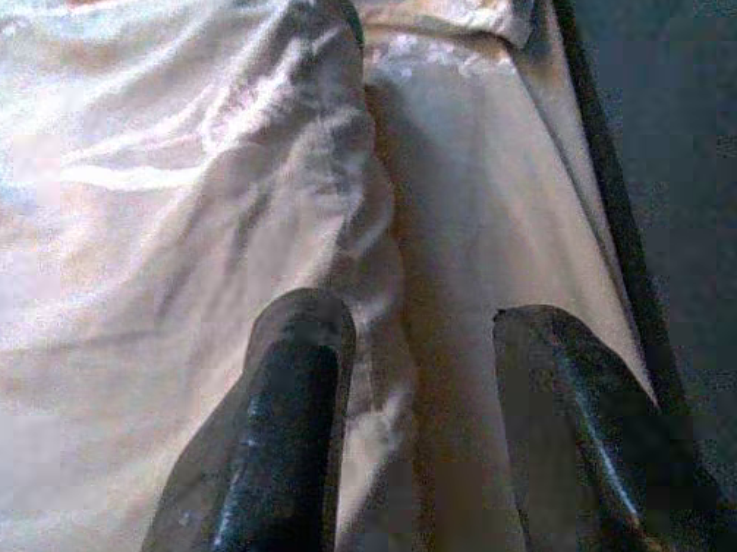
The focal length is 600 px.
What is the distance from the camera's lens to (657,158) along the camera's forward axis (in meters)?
0.350

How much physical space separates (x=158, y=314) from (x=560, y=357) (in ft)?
0.662

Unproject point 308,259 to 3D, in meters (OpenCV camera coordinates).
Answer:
(-0.026, -0.006, 0.251)

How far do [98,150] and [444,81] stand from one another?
0.291 meters

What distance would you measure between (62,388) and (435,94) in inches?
14.44

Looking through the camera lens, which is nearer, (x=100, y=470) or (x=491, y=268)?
(x=100, y=470)

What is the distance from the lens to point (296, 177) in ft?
0.925

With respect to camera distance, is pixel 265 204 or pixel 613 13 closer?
pixel 265 204

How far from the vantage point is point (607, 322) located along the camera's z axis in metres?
0.374

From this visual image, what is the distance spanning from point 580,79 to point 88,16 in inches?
14.83

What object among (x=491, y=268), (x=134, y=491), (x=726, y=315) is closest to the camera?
(x=134, y=491)

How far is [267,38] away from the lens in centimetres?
34.6

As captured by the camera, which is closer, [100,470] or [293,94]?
[100,470]

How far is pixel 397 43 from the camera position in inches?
20.48

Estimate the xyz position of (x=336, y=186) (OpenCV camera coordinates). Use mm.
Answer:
(-16, -44, 291)

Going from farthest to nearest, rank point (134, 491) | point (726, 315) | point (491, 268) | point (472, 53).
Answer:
point (472, 53), point (491, 268), point (726, 315), point (134, 491)

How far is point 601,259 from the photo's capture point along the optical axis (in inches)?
15.83

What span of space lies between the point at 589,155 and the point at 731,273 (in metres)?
0.219

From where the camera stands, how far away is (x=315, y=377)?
0.229 ft

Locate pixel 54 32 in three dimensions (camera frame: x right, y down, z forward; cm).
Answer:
(-19.9, -15.4, 38.0)

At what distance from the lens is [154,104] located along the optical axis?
0.334m

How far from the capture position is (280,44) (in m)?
0.344

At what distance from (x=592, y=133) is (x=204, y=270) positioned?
343 millimetres
